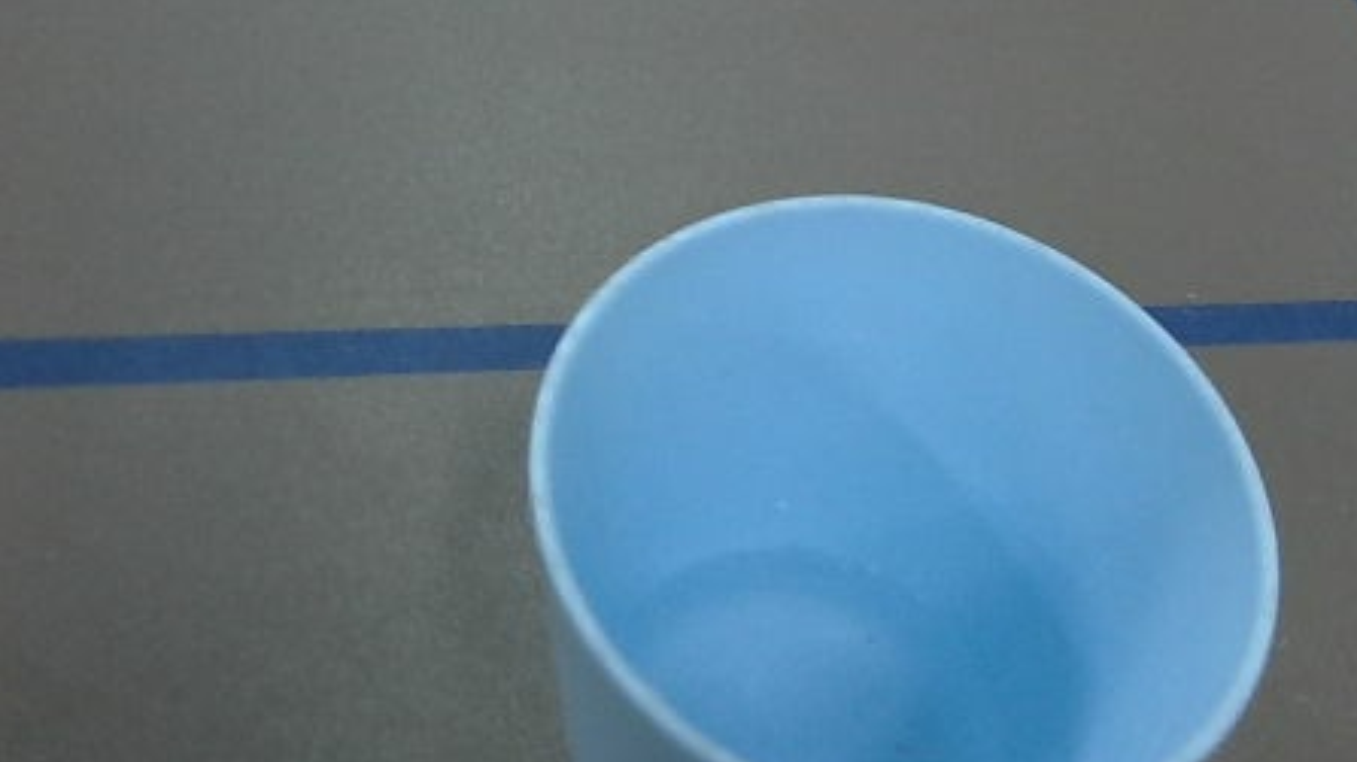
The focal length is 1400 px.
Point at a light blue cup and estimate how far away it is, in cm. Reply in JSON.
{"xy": [909, 541], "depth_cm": 20.1}
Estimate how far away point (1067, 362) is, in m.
0.172
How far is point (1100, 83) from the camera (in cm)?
32.8
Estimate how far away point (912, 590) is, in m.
0.205
